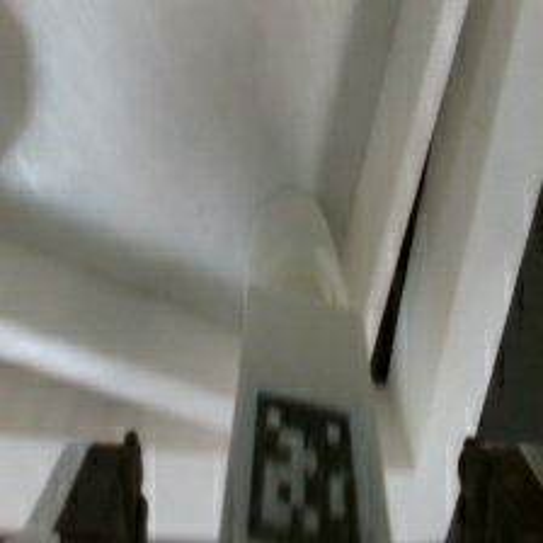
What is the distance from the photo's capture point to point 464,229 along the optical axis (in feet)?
0.383

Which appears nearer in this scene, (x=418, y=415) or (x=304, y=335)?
(x=304, y=335)

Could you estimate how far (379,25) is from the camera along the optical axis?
125 millimetres

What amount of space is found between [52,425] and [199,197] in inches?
2.39

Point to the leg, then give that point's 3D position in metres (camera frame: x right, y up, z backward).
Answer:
[301, 316], at (0.006, -0.007, -0.094)

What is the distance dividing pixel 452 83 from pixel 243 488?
0.319 ft

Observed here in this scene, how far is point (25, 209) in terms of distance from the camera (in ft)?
0.406

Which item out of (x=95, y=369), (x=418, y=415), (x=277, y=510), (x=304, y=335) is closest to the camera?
(x=277, y=510)

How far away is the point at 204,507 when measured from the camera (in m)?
0.130

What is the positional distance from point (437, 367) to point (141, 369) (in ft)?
0.311

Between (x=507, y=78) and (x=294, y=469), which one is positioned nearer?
(x=294, y=469)

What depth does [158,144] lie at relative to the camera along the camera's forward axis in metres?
0.125

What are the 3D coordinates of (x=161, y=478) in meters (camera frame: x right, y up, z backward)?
(-0.037, -0.039, -0.125)

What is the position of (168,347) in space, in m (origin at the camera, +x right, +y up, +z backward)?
(-0.035, -0.015, -0.125)

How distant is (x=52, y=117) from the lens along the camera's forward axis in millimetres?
119

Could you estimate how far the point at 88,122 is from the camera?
12.0 cm

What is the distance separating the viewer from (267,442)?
2.91 inches

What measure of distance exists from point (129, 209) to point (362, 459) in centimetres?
9.1
